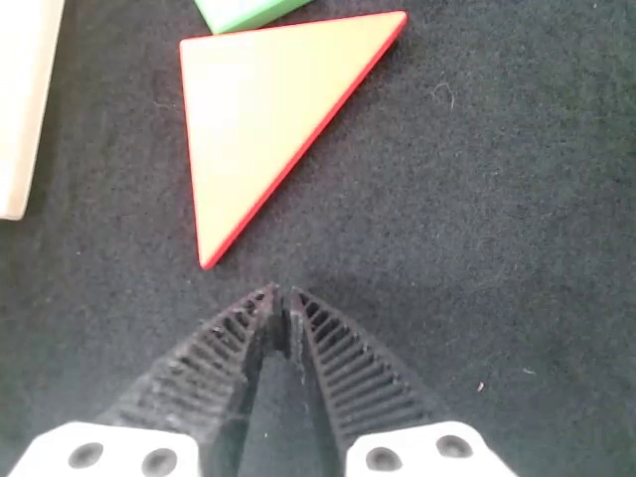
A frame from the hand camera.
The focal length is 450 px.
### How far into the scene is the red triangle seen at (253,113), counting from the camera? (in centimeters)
13.3 centimeters

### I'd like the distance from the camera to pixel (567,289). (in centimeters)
13.7 centimeters

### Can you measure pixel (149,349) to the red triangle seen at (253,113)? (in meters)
0.078 meters

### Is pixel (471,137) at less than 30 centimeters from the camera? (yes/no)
Yes

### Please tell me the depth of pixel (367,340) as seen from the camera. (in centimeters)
10.3 centimeters

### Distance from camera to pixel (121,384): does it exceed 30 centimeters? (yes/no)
No

